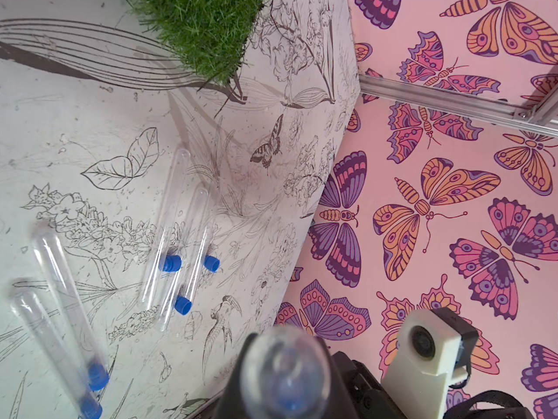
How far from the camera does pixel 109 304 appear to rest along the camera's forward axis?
0.891 ft

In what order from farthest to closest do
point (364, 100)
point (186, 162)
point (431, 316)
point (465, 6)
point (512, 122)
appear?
point (364, 100) > point (512, 122) > point (465, 6) > point (186, 162) > point (431, 316)

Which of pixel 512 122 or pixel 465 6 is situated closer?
pixel 465 6

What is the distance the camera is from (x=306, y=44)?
0.426 m

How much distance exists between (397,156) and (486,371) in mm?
473

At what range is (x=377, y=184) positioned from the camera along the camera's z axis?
0.752m

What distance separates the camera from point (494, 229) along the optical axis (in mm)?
647

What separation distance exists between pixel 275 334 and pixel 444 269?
0.708 meters

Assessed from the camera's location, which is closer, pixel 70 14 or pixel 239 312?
pixel 70 14

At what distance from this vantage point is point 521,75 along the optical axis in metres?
0.553

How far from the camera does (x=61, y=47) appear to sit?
0.170m

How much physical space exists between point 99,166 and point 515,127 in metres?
0.822

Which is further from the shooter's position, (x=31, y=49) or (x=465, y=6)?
(x=465, y=6)

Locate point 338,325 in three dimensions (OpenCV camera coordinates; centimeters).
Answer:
(14.5, 26.2, 73.9)

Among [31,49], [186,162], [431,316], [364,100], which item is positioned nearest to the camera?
[31,49]

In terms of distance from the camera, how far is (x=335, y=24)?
0.496 m

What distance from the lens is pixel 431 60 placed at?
2.022ft

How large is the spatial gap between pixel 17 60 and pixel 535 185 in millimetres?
852

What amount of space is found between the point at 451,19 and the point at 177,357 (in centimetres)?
67.9

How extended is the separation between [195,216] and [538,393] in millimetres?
731

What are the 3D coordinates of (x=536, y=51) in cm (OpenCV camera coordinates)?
(46.1, -26.3, 49.3)

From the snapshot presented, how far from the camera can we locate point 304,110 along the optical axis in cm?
49.9

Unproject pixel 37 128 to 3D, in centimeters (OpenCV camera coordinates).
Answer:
(-14.3, -4.5, 17.5)
